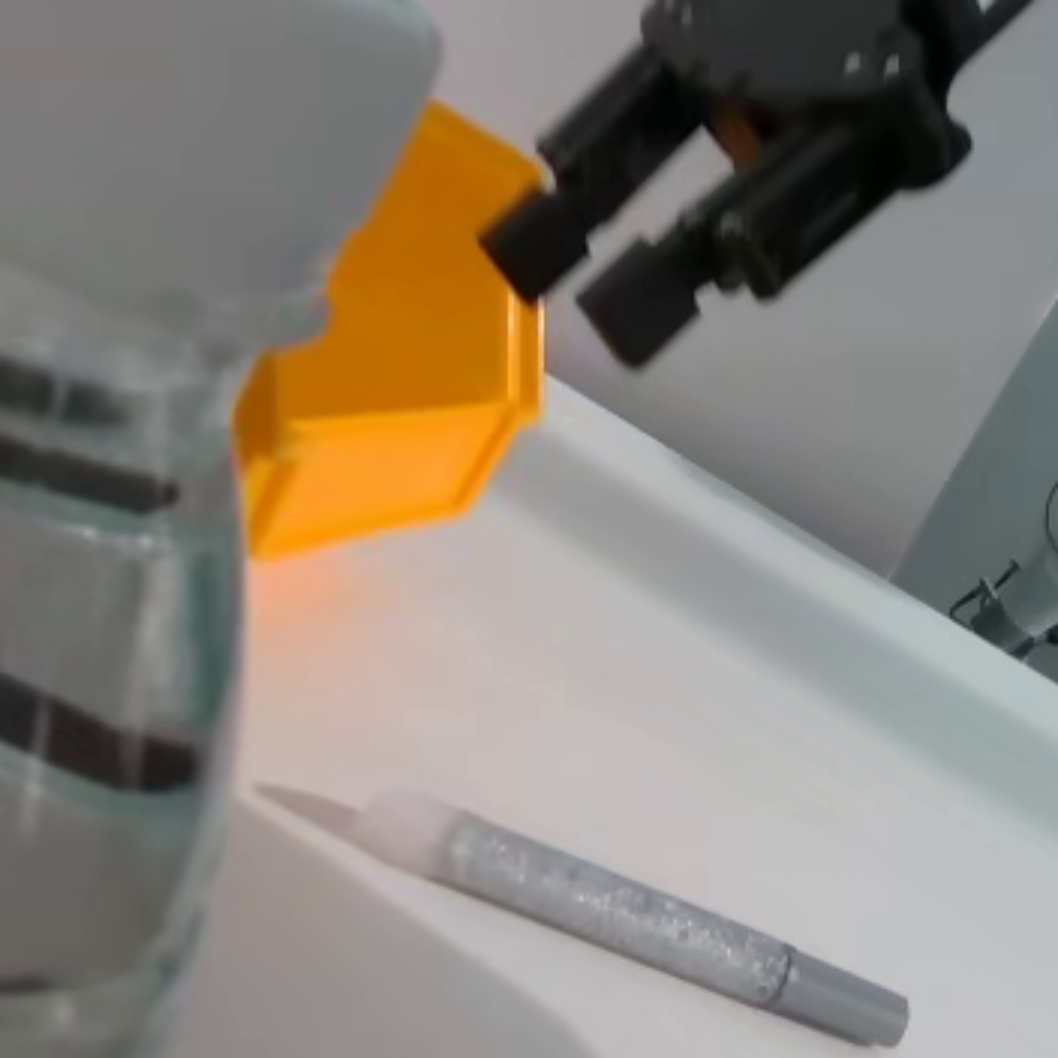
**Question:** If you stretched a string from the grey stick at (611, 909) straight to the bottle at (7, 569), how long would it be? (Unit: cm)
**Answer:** approximately 31.5 cm

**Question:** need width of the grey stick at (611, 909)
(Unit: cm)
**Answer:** approximately 1.7 cm

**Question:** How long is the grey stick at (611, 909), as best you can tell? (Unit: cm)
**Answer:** approximately 14.2 cm

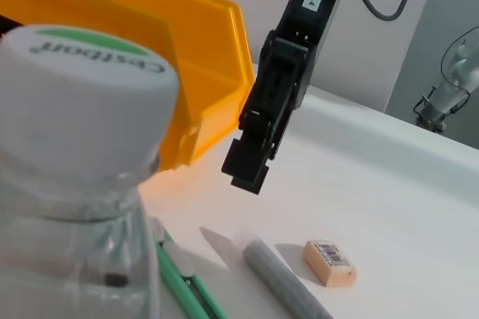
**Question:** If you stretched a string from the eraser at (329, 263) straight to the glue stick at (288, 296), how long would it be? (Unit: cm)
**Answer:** approximately 4.6 cm

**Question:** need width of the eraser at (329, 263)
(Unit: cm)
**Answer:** approximately 2.2 cm

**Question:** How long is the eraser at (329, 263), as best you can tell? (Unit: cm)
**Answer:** approximately 3.6 cm

